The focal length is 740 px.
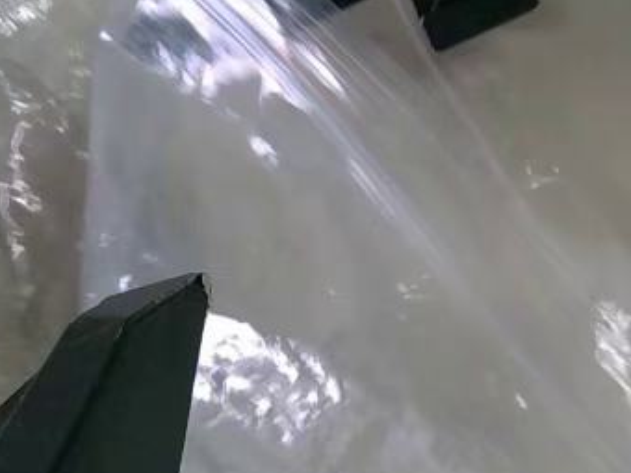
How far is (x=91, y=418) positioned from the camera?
0.07m

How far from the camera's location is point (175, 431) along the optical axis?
0.294 feet

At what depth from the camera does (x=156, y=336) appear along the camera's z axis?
0.275ft

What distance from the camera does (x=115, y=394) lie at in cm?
7.2

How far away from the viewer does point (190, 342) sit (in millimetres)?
97

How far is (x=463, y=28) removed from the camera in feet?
0.63

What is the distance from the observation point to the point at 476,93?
19.9cm

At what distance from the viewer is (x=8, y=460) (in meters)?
0.06

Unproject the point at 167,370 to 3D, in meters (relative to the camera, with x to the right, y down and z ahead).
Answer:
(-0.017, 0.016, 0.088)

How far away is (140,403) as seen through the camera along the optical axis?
0.08m
